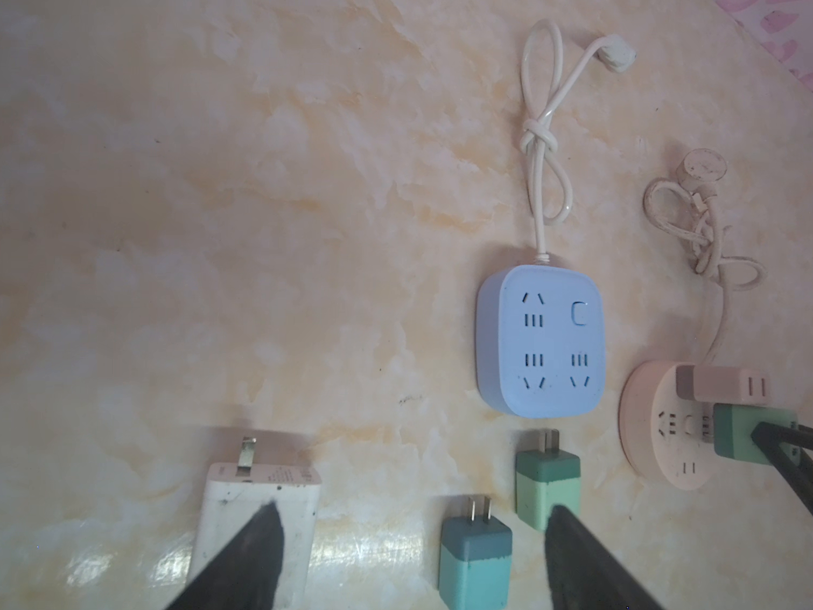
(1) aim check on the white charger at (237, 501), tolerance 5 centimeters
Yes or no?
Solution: No.
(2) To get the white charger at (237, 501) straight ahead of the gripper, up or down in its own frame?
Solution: down
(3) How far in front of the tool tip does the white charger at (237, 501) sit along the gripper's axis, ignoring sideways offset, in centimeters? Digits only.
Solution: 5.4
